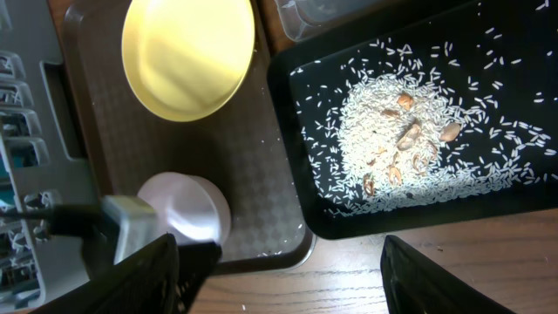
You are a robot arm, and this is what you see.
For alignment with the black tray at pixel column 440, row 14, what lateral step should the arm take? Tell me briefly.
Answer: 14.7 cm to the right, more or less.
For alignment with the brown tray at pixel column 225, row 148, what lateral step should the arm take? Tell me briefly.
Answer: 6.3 cm to the left, more or less.
Measured only along the gripper's pointing direction, how far away from the fingertips is the black tray at pixel column 440, row 14? Tell me briefly.
Answer: 21.2 cm ahead.
